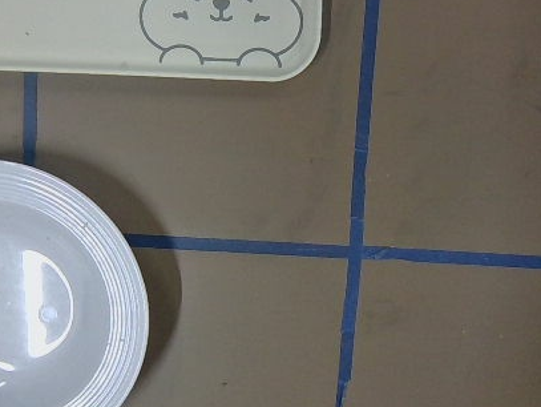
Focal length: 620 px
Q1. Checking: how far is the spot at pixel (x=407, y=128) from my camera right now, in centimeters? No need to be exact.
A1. Around 45 centimeters

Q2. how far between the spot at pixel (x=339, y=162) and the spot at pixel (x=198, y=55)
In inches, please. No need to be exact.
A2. Around 5 inches

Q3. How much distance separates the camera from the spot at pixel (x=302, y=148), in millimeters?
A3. Around 458 millimeters

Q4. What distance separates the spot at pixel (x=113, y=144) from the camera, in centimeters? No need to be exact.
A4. Around 46 centimeters

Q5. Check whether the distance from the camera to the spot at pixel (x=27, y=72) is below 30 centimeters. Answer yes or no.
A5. No

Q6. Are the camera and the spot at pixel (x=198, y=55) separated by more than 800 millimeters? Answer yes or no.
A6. No

